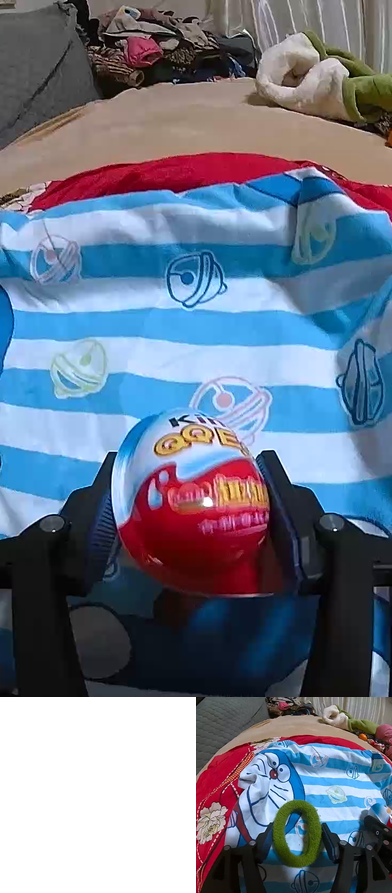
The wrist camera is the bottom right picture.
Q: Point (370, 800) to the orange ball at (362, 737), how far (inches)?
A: 24.5 inches
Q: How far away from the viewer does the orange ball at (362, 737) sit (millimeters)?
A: 435 millimeters
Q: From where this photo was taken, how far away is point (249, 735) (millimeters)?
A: 428 millimeters
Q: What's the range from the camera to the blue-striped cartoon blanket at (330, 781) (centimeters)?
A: 16.9 centimeters
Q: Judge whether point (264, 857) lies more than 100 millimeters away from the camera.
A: no
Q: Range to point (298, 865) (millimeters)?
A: 84 millimeters
